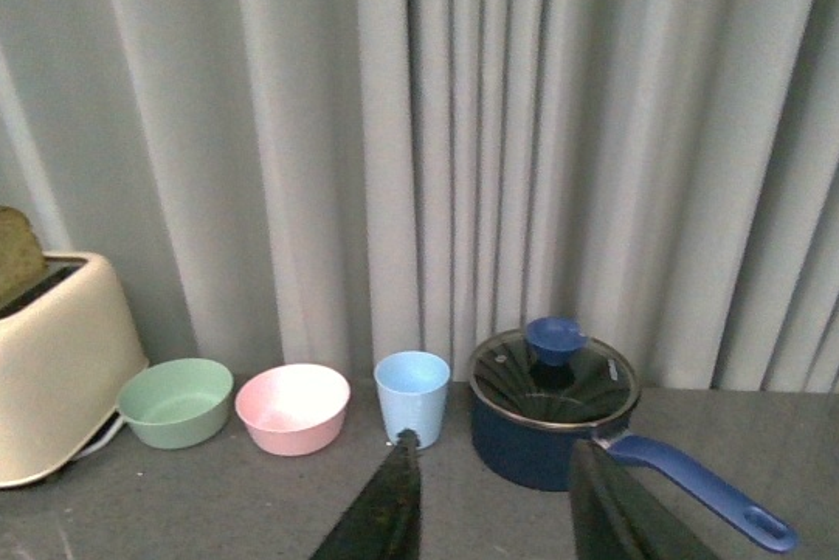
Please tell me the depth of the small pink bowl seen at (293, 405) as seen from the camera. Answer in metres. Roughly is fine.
0.69m
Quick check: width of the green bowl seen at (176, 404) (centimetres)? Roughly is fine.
11cm
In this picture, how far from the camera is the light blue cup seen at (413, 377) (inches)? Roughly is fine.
26in
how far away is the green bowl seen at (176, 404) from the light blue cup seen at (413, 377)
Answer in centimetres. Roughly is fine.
27cm
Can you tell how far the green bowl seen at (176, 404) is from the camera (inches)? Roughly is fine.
27in
